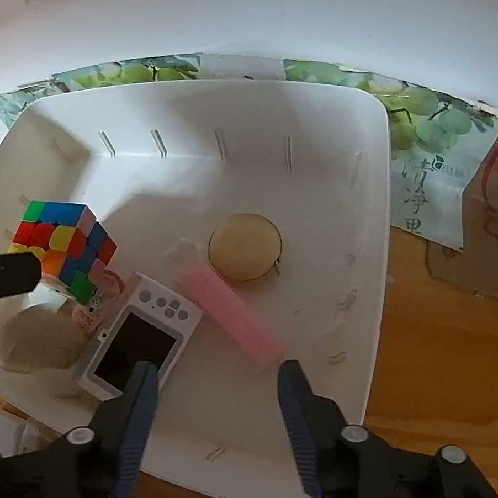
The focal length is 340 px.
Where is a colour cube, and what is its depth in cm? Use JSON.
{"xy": [64, 245], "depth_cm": 20.4}
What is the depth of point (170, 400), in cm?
22.7
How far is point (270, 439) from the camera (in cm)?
20.5
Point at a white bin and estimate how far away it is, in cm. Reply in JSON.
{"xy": [373, 245], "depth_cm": 15.6}
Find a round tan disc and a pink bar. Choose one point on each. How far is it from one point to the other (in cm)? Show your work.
Round tan disc: pixel (246, 248), depth ≈ 23.8 cm
Pink bar: pixel (229, 314), depth ≈ 21.9 cm
Difference in the image plane ≈ 4.6 cm
Depth difference = 23.8 - 21.9 = 1.9 cm
Total distance = sqrt(difference in the image plane^2 + depth difference^2) = sqrt(4.6^2 + 1.9^2) = 5.0 cm
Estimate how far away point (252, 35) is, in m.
0.175
